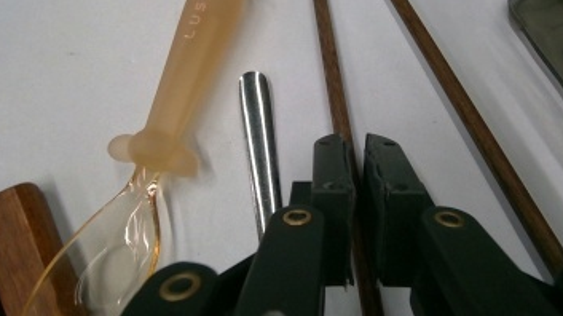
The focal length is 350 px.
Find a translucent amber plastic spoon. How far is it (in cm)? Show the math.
Location: (101, 267)
Endpoints: (119, 136), (194, 173)
Size in the image = √((194 − 119)² + (173 − 136)²) = 84 px
Actual size ≈ 2.5 cm
Distance = focal length × actual size ÷ size in the image = 350 × 2.5 ÷ 84 = 10.4 cm
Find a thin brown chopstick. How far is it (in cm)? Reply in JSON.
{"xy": [538, 229], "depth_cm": 10.4}
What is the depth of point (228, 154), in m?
0.115
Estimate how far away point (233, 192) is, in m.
0.110
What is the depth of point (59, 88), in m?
0.125
